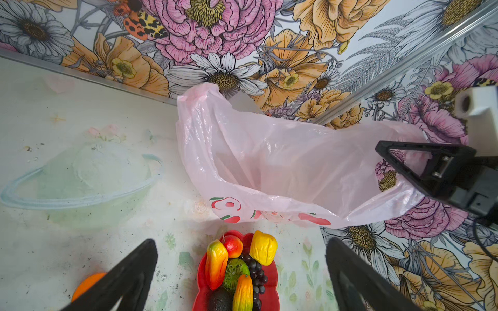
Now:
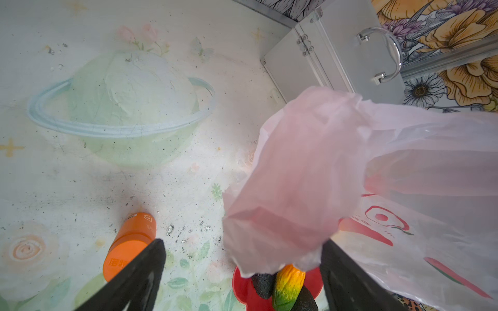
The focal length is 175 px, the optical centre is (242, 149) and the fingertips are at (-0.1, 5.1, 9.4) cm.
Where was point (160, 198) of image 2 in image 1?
[117, 255]
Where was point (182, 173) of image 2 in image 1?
[138, 229]
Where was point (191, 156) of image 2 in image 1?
[145, 212]
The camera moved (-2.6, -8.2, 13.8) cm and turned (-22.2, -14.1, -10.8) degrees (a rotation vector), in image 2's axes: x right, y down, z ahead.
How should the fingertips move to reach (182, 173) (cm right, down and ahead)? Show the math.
Match in image 1: (138, 229)
Lens distortion: small, but non-square pixels can throw off triangulation
Depth: about 33.4 cm
Right of the camera: about -11.4 cm
Down from the camera: about 4.3 cm
From the fingertips = (right, down, depth) - fingertips = (-11.4, 4.3, 33.4) - (-0.1, 5.1, 9.4) = (-11.3, -0.8, 24.0) cm
Would closing now pinch that exact spot? no
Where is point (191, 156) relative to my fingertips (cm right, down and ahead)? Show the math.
Match in image 1: (145, 212)
Lens distortion: small, but non-square pixels can throw off triangulation
Depth: about 34.2 cm
Right of the camera: about -10.0 cm
Down from the camera: about 1.2 cm
From the fingertips = (right, down, depth) - fingertips = (-10.0, 1.2, 34.2) - (-0.1, 5.1, 9.4) = (-9.9, -3.9, 24.8) cm
Would closing now pinch that exact spot? no
